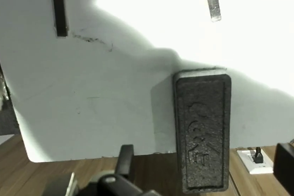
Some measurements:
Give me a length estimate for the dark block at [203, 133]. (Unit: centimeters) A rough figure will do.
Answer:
12cm end to end.
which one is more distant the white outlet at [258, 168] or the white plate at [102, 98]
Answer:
I'd go with the white outlet.
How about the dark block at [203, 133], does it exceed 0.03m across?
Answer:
Yes
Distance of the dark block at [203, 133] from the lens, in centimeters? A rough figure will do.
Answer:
Approximately 25cm.
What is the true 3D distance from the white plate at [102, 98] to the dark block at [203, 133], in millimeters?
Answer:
roughly 108mm
